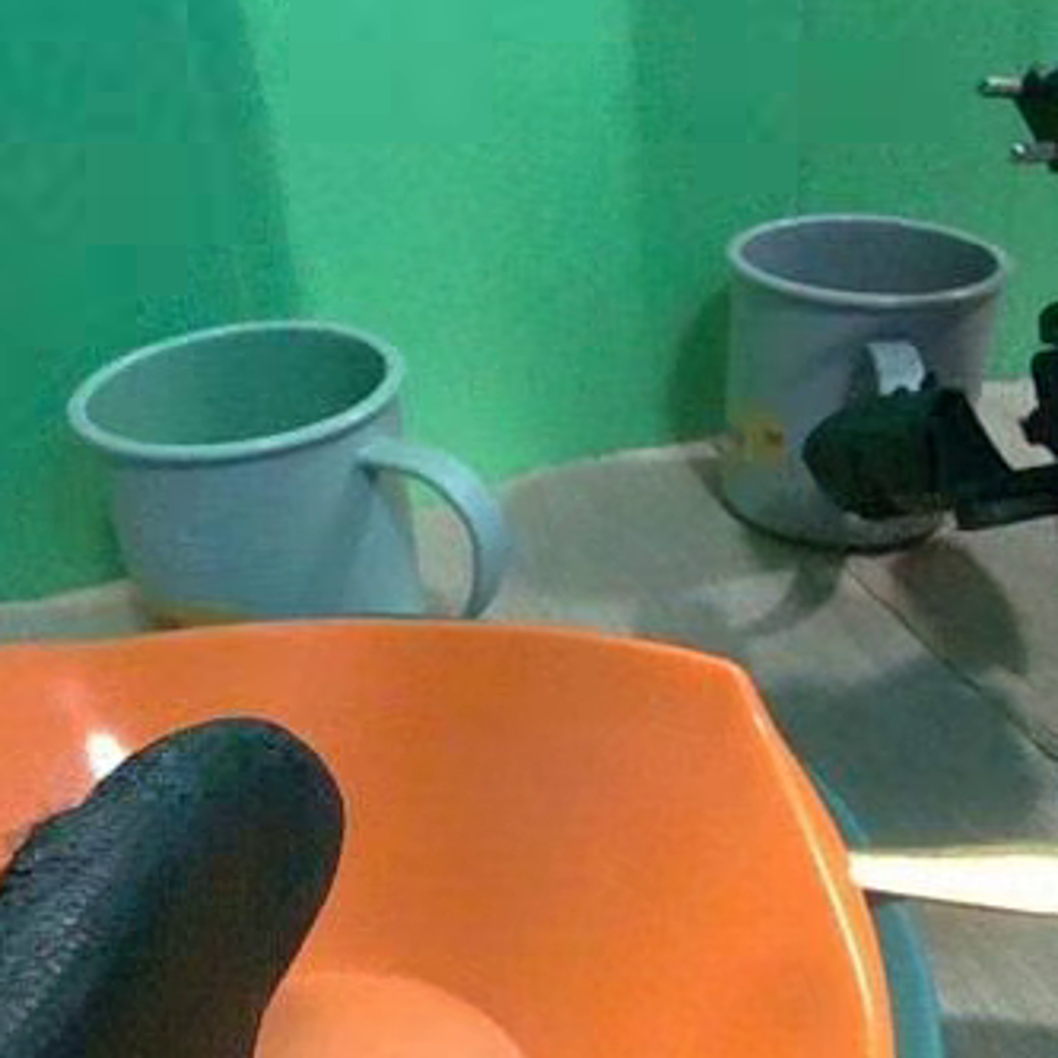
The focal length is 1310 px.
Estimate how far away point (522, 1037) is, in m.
0.240
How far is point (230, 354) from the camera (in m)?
0.365
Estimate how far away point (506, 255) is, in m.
0.410
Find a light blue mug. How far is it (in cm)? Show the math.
Location: (258, 455)
Endpoints: (113, 474), (463, 466)
Size in pixels = √((463 - 113)² + (474 - 466)²) = 350 px
True size ≈ 8.2 cm
Distance = focal length × true size / size in pixels = 1310 × 8.2 / 350 = 30.7 cm
